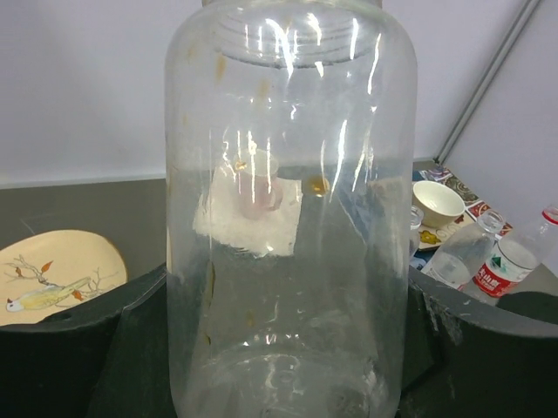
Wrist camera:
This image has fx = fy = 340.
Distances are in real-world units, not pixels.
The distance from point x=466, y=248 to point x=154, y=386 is 50cm.
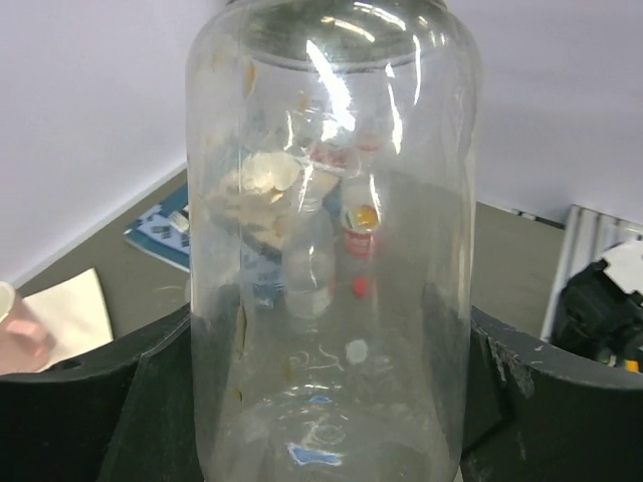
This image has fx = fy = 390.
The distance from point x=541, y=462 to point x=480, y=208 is 70cm.
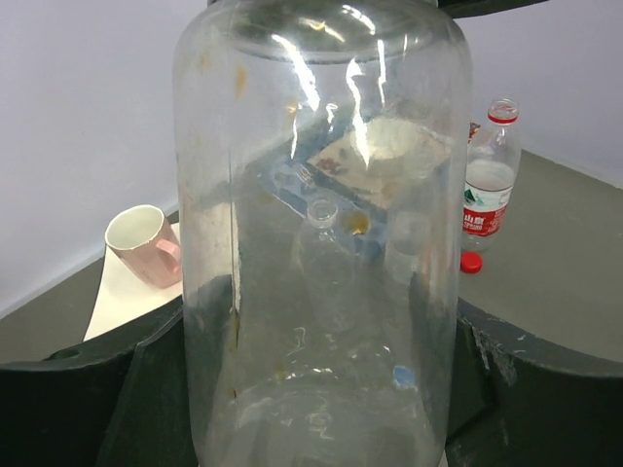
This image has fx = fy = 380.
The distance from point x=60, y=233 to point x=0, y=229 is 8cm.
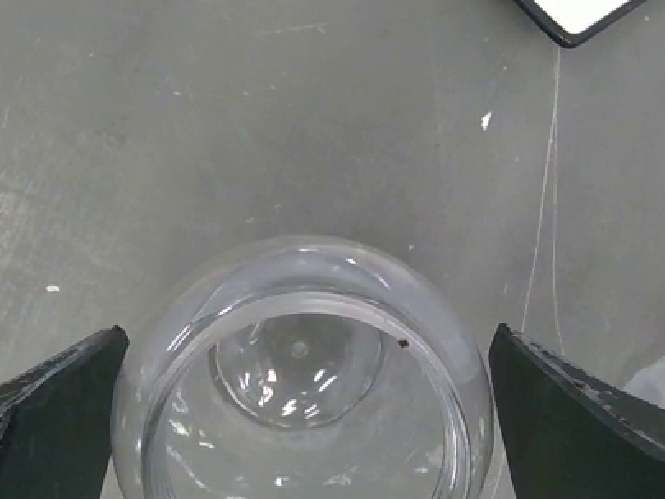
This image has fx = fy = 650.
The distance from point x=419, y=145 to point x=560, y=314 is 8cm.
